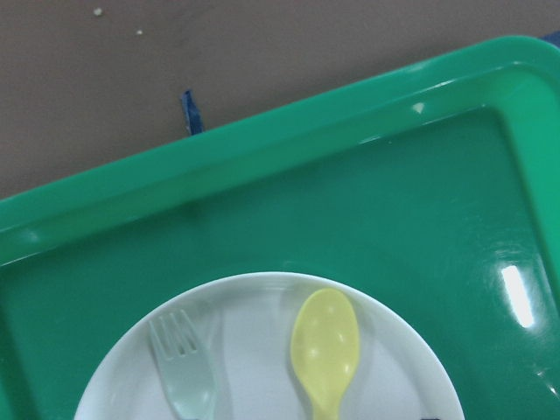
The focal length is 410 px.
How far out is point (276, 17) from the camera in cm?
20.8

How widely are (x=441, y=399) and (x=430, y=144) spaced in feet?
0.413

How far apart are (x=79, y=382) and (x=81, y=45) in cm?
17.2

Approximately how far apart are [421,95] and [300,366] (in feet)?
0.455

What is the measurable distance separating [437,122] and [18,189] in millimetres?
218

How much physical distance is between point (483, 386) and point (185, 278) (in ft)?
0.543

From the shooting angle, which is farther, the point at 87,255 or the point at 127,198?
the point at 87,255

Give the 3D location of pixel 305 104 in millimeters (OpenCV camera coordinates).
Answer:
(11, -47, 177)

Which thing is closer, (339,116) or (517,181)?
(339,116)

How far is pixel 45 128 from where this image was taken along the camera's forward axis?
0.675 feet

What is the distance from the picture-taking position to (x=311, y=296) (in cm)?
19.4

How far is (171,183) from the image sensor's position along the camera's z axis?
7.10 inches

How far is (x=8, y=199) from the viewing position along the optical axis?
0.570 ft

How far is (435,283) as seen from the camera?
0.212 meters

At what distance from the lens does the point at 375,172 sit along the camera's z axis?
0.210 m

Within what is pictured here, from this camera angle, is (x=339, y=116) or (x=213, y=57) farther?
(x=213, y=57)

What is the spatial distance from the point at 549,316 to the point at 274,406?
0.152 m

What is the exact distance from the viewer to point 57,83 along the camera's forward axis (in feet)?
0.674

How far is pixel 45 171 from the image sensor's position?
20.6 cm

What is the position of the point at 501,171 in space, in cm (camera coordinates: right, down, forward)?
(11.6, -2.1, 21.2)

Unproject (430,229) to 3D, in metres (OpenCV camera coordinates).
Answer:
(0.079, 0.009, 0.212)
